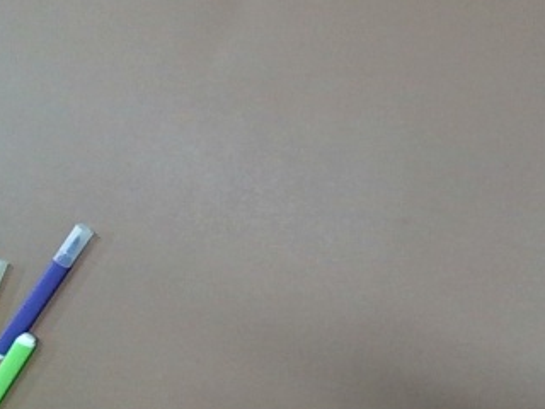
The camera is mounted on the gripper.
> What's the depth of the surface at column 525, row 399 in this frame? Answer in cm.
I'd estimate 35.6 cm.
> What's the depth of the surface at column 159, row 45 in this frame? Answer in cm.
Depth: 59.2 cm.
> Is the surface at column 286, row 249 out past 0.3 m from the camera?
Yep
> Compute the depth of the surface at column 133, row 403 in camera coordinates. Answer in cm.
Roughly 50.5 cm from the viewpoint.
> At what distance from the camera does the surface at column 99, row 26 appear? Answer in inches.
About 25.3 in.
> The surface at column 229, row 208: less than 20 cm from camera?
Nope
